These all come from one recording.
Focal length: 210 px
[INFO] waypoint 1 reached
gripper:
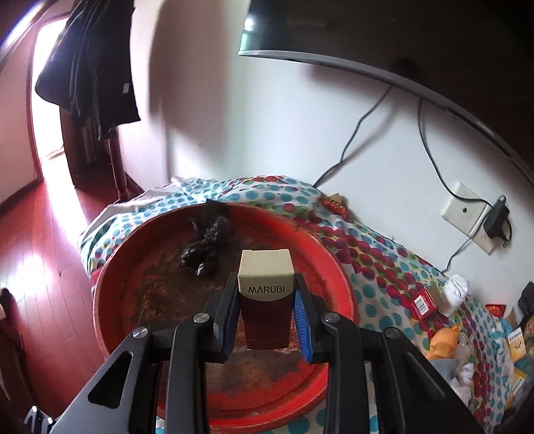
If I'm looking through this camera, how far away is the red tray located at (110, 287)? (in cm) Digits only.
20.0

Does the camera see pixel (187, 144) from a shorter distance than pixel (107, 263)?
no

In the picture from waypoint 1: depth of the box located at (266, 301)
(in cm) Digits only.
10.4

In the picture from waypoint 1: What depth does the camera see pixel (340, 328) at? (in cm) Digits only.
6.8

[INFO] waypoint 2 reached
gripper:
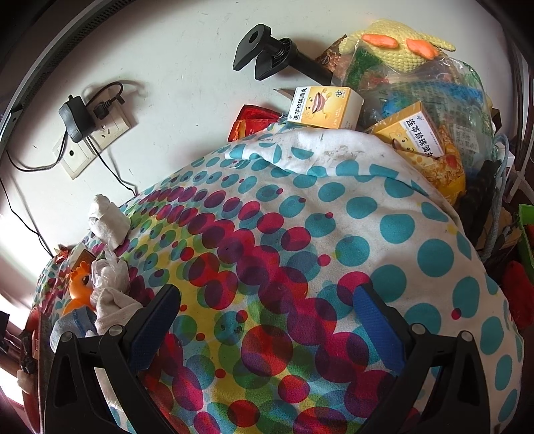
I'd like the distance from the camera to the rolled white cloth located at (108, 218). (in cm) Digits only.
22.7

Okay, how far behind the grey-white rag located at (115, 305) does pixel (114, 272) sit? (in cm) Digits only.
3.0

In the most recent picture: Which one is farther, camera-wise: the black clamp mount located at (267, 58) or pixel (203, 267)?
black clamp mount located at (267, 58)

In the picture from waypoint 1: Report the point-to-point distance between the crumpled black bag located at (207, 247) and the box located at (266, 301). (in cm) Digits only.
18.9

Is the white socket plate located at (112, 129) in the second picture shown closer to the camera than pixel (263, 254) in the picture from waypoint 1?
no

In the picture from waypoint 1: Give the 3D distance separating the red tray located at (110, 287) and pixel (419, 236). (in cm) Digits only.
57.7

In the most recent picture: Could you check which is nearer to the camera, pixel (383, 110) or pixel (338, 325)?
pixel (338, 325)

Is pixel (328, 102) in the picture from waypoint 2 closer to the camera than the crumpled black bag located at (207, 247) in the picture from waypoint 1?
yes

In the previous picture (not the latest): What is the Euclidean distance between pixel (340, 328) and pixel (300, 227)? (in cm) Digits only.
27.4

